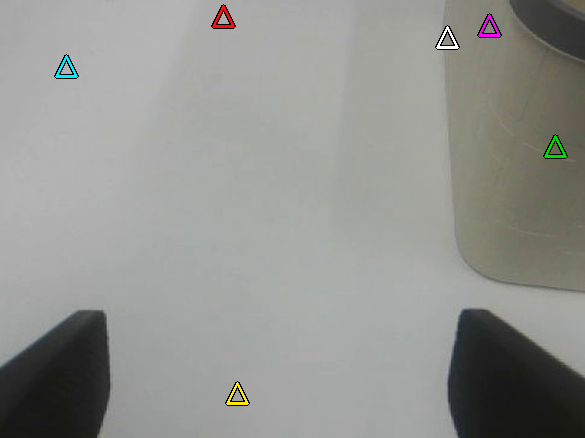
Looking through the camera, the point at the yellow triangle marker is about 0.352 m away.
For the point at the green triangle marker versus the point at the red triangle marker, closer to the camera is the point at the green triangle marker.
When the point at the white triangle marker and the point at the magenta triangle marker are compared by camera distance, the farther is the point at the white triangle marker.
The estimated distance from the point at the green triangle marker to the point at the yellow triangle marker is 0.217 m.
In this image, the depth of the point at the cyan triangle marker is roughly 0.527 m.
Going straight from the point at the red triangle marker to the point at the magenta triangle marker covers 0.310 m.
